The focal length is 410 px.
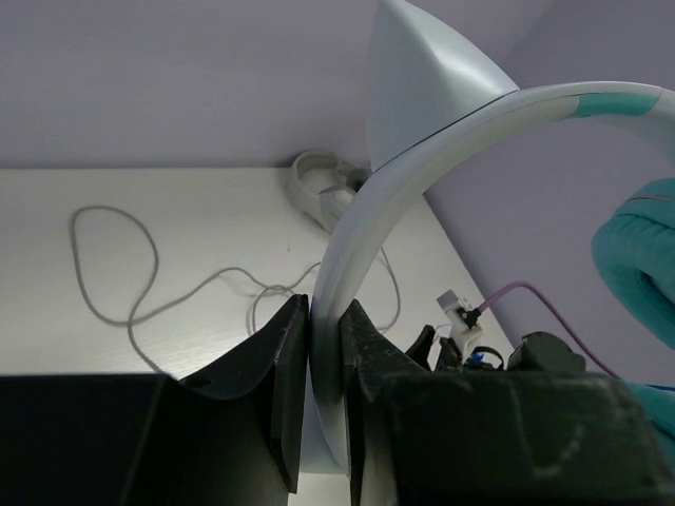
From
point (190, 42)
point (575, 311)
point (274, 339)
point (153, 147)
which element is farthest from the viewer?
point (575, 311)

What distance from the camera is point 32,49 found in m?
0.459

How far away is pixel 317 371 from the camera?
0.403 ft

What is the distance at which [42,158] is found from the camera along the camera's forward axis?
588 millimetres

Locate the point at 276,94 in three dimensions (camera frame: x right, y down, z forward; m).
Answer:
(-0.106, -0.273, 0.681)

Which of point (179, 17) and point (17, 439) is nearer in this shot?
point (17, 439)

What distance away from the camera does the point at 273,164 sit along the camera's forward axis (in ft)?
2.778

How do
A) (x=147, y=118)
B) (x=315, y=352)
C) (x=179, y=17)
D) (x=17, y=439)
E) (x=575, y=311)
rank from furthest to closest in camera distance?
(x=575, y=311) > (x=147, y=118) > (x=179, y=17) > (x=315, y=352) > (x=17, y=439)

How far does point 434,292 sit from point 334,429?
2.590 ft

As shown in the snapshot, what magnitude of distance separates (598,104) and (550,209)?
2.691ft

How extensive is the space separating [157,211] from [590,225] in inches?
31.10

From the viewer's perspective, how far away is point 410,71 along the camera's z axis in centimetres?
11.5

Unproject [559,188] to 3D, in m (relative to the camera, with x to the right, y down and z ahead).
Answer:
(0.442, -0.143, 0.828)

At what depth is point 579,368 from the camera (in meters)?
0.436

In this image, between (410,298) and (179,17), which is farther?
(410,298)

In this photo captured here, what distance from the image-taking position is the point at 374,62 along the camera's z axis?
0.121 m

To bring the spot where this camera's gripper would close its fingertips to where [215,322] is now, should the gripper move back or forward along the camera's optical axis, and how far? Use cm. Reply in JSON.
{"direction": "forward", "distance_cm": 46.1}

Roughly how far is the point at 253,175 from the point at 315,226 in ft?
0.509

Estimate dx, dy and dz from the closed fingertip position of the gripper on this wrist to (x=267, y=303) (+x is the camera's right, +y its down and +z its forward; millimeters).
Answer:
(-113, 56, 522)

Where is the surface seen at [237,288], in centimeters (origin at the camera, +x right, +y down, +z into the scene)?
(-16.4, 4.7, 65.9)

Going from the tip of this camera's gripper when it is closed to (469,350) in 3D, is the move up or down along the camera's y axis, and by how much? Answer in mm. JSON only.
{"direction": "down", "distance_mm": 94}

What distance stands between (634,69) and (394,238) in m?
0.523

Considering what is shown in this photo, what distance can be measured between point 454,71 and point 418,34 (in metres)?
0.015

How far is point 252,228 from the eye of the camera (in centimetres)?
73.3

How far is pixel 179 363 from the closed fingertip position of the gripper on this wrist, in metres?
0.474

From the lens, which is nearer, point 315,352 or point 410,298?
point 315,352

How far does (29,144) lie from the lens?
0.560 metres
